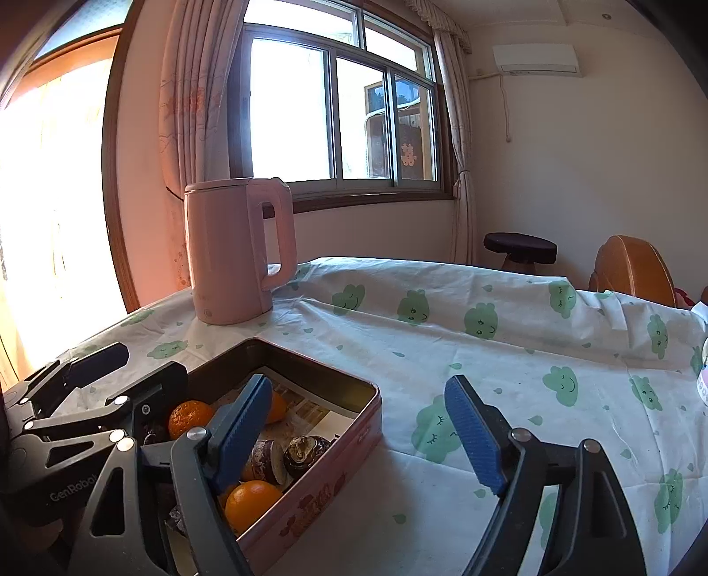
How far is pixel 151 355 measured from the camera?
298 millimetres

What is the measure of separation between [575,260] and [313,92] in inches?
90.98

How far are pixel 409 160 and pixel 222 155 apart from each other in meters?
1.423

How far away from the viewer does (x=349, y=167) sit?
1.467 metres

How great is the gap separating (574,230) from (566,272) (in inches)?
14.73

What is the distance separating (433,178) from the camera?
201.8 cm

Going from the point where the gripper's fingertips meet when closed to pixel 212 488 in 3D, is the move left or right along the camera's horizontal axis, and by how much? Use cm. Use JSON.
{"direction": "left", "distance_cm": 4.2}

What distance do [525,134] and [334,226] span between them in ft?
6.266

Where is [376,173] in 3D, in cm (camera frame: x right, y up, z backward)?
(12.6, 86.7, -163.2)

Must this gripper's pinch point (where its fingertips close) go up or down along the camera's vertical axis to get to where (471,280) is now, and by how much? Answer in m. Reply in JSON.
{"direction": "up", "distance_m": 0.070}

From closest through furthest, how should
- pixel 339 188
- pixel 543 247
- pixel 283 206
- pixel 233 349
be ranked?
pixel 233 349 < pixel 283 206 < pixel 339 188 < pixel 543 247

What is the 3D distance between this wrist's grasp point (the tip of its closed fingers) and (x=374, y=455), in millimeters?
88

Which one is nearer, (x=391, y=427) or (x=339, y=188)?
(x=391, y=427)

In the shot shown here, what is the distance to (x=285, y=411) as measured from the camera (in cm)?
21.2

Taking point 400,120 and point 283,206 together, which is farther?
point 400,120

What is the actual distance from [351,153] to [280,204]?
1.339 meters

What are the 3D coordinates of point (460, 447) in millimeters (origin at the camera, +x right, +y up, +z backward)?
(77, -107, -173)

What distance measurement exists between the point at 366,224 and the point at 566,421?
148.9 cm

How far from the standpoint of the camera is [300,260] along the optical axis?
1301 millimetres

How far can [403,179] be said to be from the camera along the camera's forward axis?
1761 mm

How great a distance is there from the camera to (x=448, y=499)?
0.136 meters

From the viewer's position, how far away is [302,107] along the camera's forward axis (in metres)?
1.127

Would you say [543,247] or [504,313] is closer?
[504,313]

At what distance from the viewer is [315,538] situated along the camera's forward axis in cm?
11.7

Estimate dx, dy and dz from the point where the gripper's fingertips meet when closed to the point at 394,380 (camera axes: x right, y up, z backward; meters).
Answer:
(0.035, -0.035, -0.121)

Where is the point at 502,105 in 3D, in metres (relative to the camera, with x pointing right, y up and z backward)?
(1.295, 1.772, -1.662)

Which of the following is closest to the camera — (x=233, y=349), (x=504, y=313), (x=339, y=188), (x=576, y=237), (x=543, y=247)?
(x=233, y=349)
